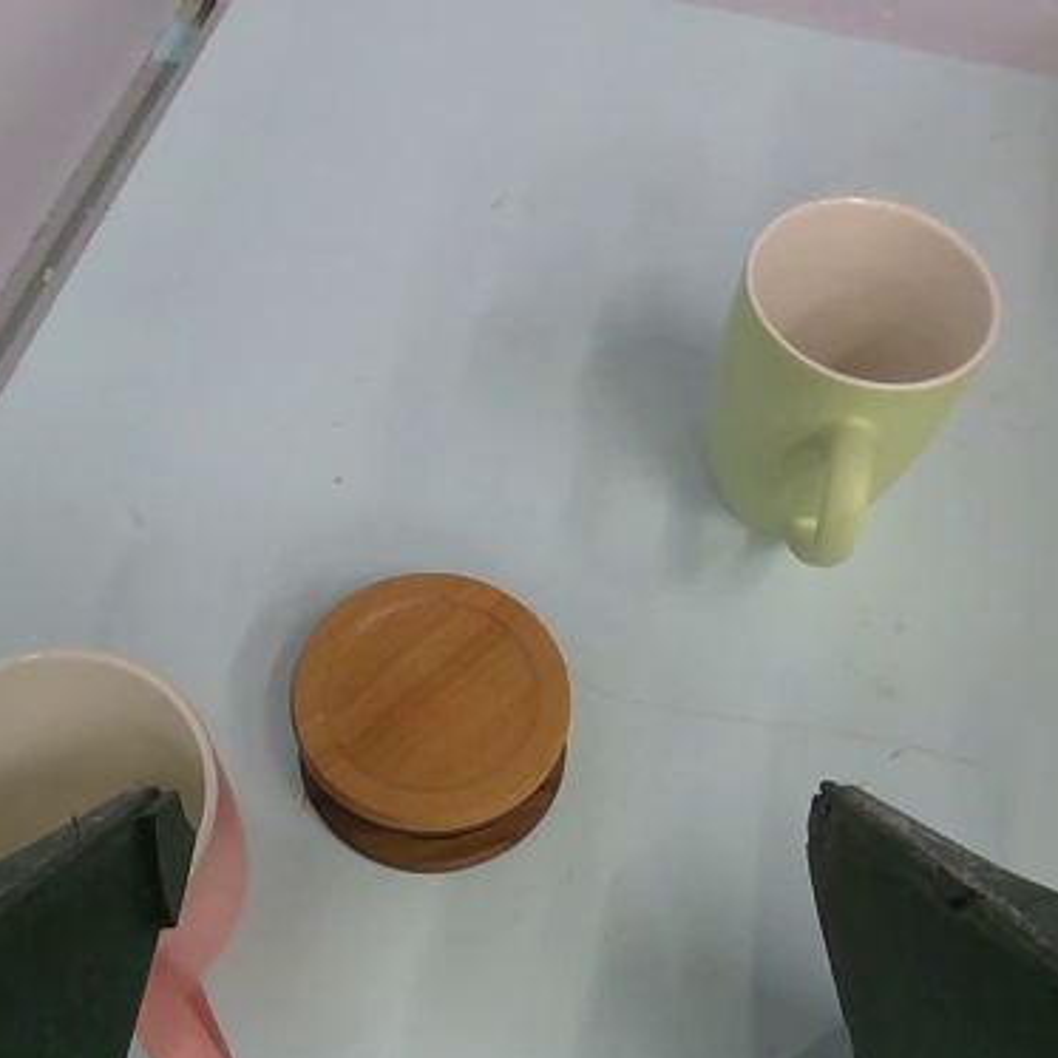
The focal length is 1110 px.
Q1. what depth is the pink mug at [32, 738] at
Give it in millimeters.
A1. 294 mm

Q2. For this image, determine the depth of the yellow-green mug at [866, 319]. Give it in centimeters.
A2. 38.7 cm

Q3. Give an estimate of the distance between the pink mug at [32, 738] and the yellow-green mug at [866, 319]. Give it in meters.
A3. 0.305 m

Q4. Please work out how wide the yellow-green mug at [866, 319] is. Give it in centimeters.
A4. 7.5 cm

